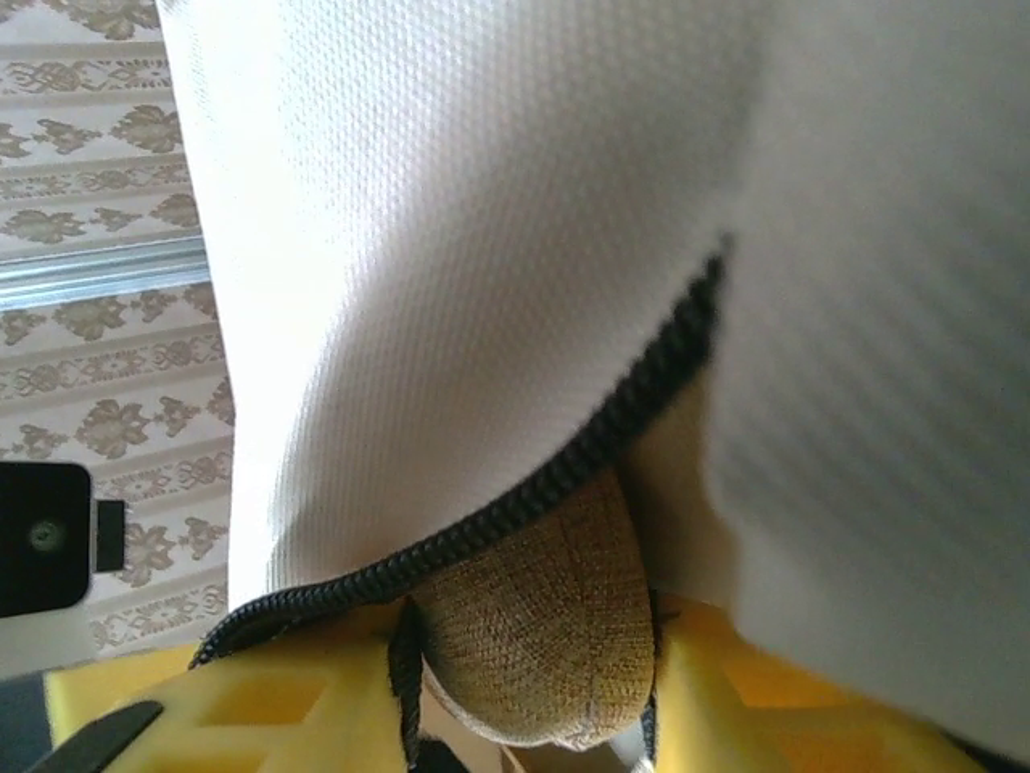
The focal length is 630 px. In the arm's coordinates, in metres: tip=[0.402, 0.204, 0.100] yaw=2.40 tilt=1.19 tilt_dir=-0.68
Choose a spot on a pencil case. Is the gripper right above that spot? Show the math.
Pencil case: pixel (539, 620)
Where the gripper would land: (527, 625)
Gap right in the image: about 0.011 m
Gap up in the image: about 0.014 m
Image right, in the arm's axes = (cos(yaw), sin(yaw)) = (cos(2.40), sin(2.40)) = (-0.737, 0.675)
Image up, in the arm's axes = (-sin(yaw), cos(yaw)) = (-0.675, -0.737)
Move = gap right * image right + gap up * image up = 0.011 * (-0.737, 0.675) + 0.014 * (-0.675, -0.737) = (-0.018, -0.003) m
Target = tip + move = (0.402, 0.204) + (-0.018, -0.003) = (0.384, 0.201) m
Distance to move = sqrt((-0.018)^2 + (-0.003)^2) = 0.018 m
Lined up (within 0.02 m)? 0.018 < 0.02, so yes
